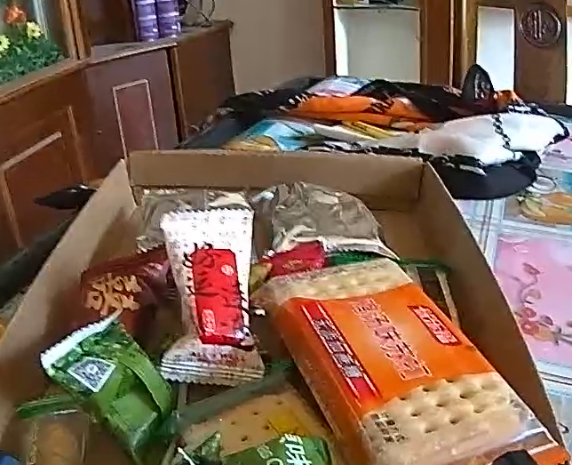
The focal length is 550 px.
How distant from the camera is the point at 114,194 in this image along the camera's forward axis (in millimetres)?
334

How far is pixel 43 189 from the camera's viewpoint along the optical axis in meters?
1.211

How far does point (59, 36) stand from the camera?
1.245 meters

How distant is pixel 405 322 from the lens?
0.631ft

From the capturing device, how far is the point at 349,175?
0.355 metres

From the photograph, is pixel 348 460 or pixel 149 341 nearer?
pixel 348 460

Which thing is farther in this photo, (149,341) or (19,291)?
(19,291)

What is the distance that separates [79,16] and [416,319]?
1348mm

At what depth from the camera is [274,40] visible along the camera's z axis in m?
1.705

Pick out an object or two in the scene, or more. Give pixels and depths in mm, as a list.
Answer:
- orange cracker pack (401, 380): 166 mm
- wooden chair (543, 16): 1009 mm

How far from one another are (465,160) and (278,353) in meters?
0.241

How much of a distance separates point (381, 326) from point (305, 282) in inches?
1.55

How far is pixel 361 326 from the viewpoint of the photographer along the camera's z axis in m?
0.190

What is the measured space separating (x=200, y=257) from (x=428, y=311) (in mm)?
91

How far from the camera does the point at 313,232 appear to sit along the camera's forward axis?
0.953 ft

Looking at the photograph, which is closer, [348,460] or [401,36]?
[348,460]

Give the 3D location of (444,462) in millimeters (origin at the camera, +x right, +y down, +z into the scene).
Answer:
(45, 63, 139)

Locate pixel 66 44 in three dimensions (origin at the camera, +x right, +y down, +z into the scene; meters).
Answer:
(-0.550, -0.492, 1.260)
